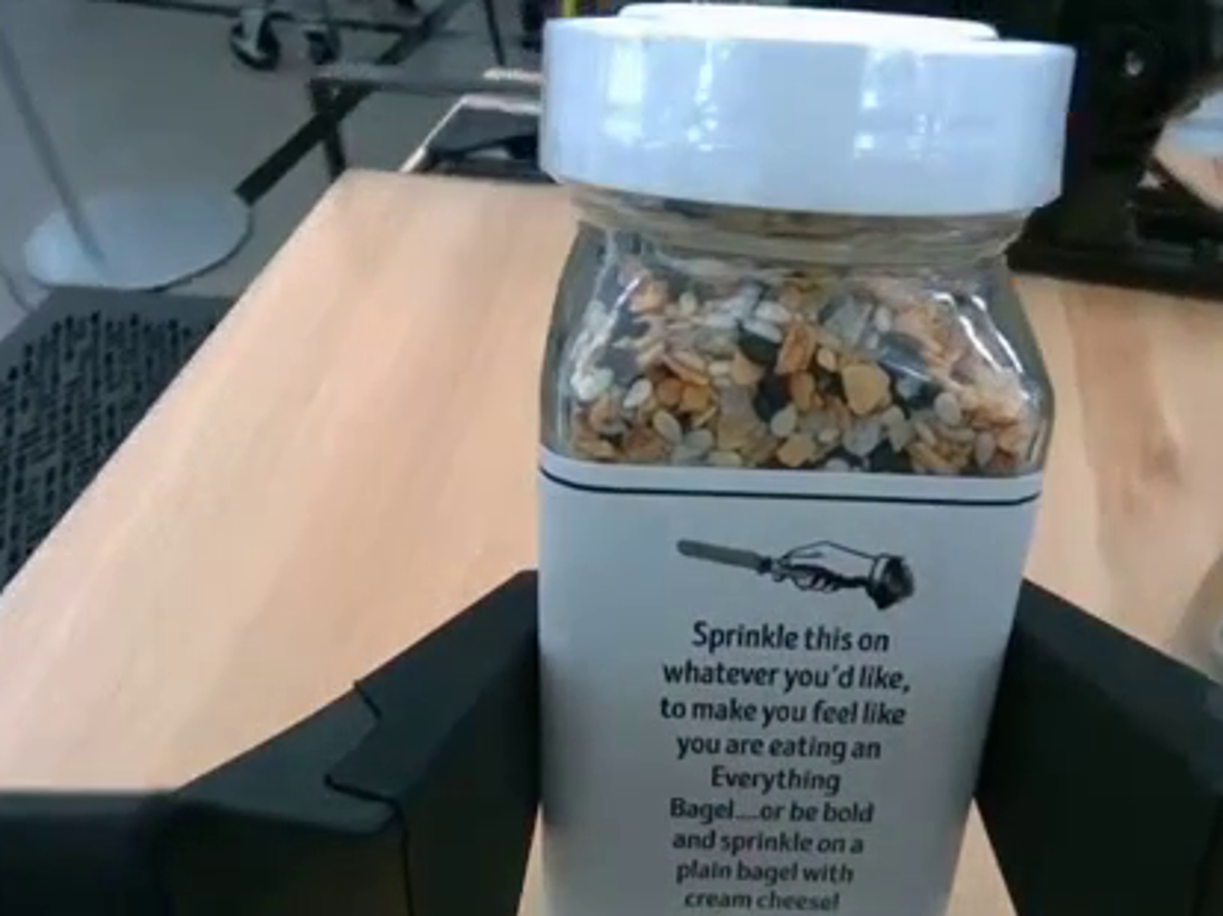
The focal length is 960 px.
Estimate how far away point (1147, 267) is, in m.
0.522
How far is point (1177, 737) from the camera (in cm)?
6.5
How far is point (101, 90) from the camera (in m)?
2.287
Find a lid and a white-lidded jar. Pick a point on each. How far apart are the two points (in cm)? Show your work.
Lid: at (772, 107), depth ≈ 6.3 cm
White-lidded jar: at (804, 155), depth ≈ 6.4 cm
Difference in the image plane ≈ 0.4 cm
Depth difference = 6.4 - 6.3 = 0.1 cm
Straight-line distance = √(difference in the image plane² + depth difference²) = √(0.4² + 0.1²) = 0.4 cm
